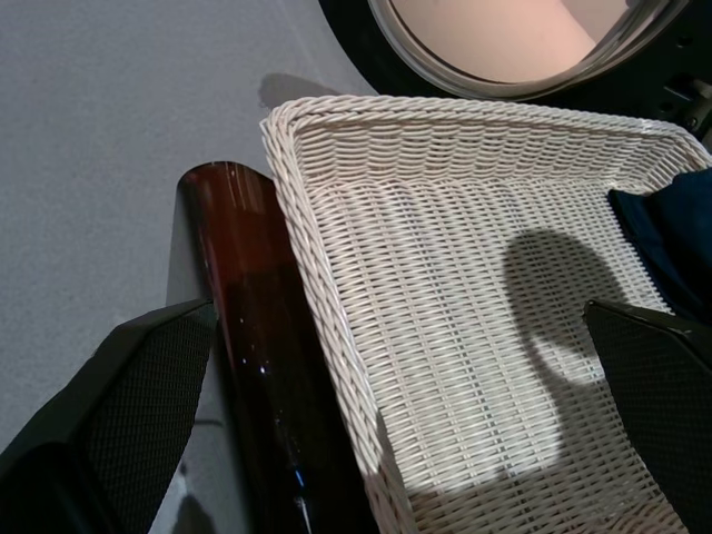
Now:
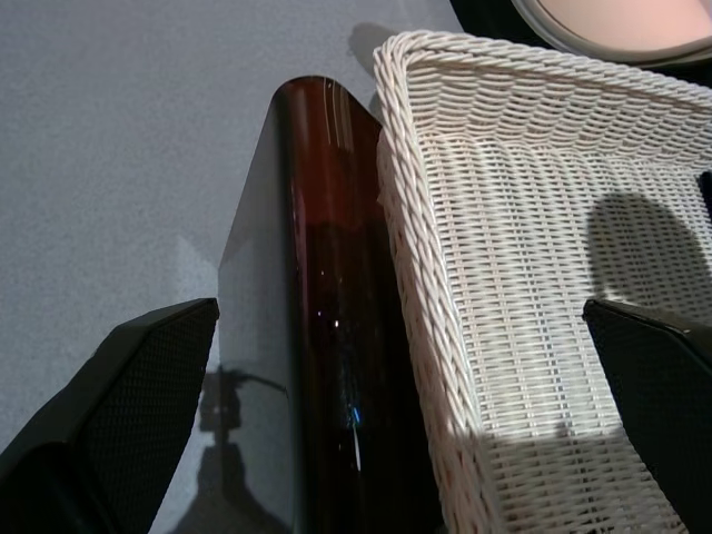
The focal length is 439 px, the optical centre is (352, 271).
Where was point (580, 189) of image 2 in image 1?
[483, 215]
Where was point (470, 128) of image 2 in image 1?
[371, 174]
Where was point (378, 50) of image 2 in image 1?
[264, 122]
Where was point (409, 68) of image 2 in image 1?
[299, 132]
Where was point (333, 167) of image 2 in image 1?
[240, 233]
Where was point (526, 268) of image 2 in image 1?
[441, 298]
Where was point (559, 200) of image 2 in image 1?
[464, 229]
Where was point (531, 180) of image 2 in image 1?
[436, 214]
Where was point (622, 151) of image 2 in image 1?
[518, 174]
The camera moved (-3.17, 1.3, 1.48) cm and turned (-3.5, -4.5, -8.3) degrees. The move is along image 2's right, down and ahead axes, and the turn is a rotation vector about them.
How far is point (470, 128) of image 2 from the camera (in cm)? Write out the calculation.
In image 1: (371, 174)
Lens distortion: small
Corrected for the turn = (371, 174) rotated by (3.5, 4.5, 8.3) degrees = (422, 151)
Parallax in x = 422 - 470 = -48 px
Pixels from centre = 422 - 352 = 70 px
Depth = (focal length · move right - pixels from centre · move ahead) / parallax = (439 · (-3.17) - 70 · 1.48) / (-48) = (-1391.63 - 103.6) / (-48) = -1495.23 / (-48) = 31.2 cm
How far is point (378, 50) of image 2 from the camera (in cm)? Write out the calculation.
In image 1: (264, 122)
Lens distortion: small
Corrected for the turn = (264, 122) rotated by (3.5, 4.5, 8.3) degrees = (322, 84)
Parallax in x = 322 - 378 = -56 px
Pixels from centre = 322 - 352 = -30 px
Depth = (focal length · move right - pixels from centre · move ahead) / parallax = (439 · (-3.17) - (-30) · 1.48) / (-56) = (-1391.63 - (-44.4)) / (-56) = -1347.23 / (-56) = 24.1 cm
